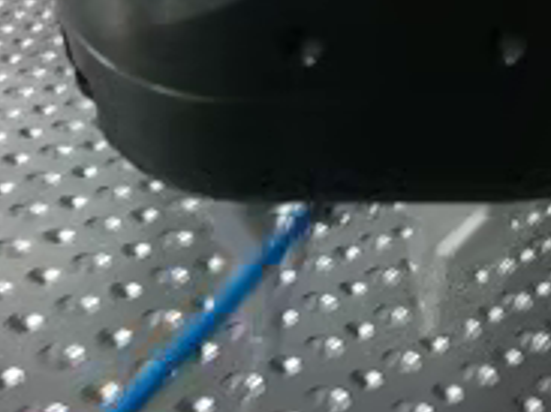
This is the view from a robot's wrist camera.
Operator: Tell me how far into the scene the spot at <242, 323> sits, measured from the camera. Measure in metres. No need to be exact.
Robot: 0.22
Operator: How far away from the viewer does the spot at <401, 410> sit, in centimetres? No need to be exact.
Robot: 20
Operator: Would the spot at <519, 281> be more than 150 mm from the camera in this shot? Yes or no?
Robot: yes
